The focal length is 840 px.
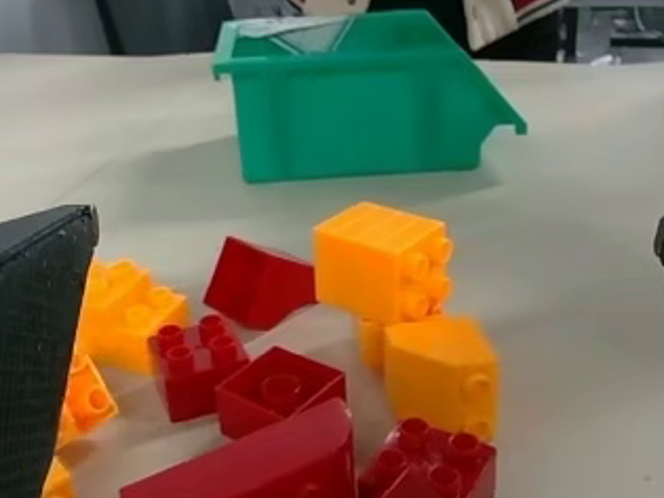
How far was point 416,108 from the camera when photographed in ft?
1.63

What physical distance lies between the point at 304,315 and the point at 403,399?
0.08 meters

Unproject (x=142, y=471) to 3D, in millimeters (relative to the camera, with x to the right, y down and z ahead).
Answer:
(-61, 71, 273)

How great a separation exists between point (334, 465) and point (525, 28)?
0.87 metres

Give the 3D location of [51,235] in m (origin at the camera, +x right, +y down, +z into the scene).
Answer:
(-0.030, -0.001, 0.088)

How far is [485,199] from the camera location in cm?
47.0

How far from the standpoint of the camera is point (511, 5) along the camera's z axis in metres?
0.96

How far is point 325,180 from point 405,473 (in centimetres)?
31.2

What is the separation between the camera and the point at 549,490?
26.1 centimetres

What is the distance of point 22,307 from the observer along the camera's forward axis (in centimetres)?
7.7

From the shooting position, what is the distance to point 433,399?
0.916ft

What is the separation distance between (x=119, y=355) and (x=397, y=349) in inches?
4.42

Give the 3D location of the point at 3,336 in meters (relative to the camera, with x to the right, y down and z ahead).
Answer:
(-0.029, 0.008, 0.073)

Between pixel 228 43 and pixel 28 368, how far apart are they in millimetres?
485

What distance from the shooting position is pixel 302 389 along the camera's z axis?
27.2 centimetres

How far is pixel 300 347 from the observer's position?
0.34 metres

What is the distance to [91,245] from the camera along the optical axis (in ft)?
0.34

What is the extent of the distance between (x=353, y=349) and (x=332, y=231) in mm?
48
